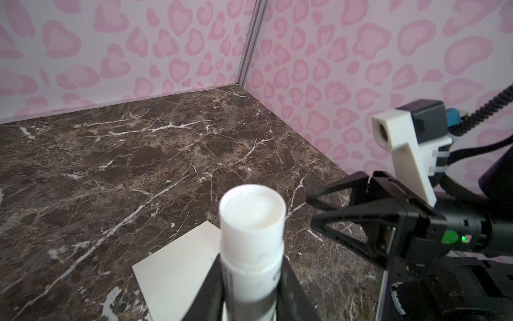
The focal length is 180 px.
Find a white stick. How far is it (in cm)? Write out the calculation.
Location: (252, 222)
Edges: (219, 252), (284, 252)
Span in pixels = 284 - 219 = 65 px
Real span ~ 2.3 cm
Distance from the camera = focal length * real span / span in pixels = 180 * 2.3 / 65 = 6.4 cm
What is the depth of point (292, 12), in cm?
59.8
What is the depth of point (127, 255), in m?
0.269
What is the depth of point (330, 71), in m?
0.586
